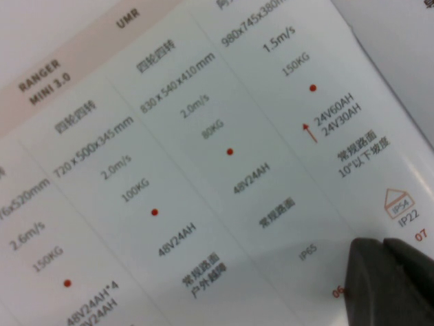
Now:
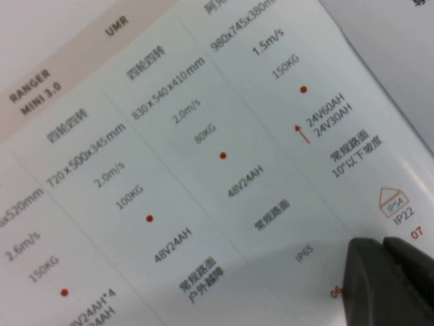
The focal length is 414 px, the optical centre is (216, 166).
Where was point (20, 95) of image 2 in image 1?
[29, 84]
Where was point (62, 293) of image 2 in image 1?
[65, 284]
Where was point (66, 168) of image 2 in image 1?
[73, 159]
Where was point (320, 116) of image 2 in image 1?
[329, 116]
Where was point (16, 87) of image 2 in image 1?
[26, 76]
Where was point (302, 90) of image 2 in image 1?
[311, 89]
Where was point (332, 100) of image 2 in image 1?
[341, 99]
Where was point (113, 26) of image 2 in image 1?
[124, 18]
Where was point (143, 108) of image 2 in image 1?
[151, 102]
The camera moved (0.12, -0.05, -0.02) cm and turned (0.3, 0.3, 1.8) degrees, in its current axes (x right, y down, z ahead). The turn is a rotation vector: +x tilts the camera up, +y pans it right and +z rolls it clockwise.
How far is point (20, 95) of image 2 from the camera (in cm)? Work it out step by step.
Same point in image 1: (29, 84)
Lens distortion: small
With the camera's turn undone = (29, 84) rotated by (-0.3, -0.3, -1.8) degrees = (24, 92)
Disparity in x = 24 − 20 = 4 px, too small to triangulate
Depth ≈ 10.5 cm
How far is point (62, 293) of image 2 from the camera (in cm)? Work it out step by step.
Same point in image 1: (65, 284)
Lens distortion: small
With the camera's turn undone = (65, 284) rotated by (-0.3, -0.3, -1.8) degrees = (66, 291)
Disparity in x = 66 − 62 = 4 px, too small to triangulate
Depth ≈ 10.7 cm
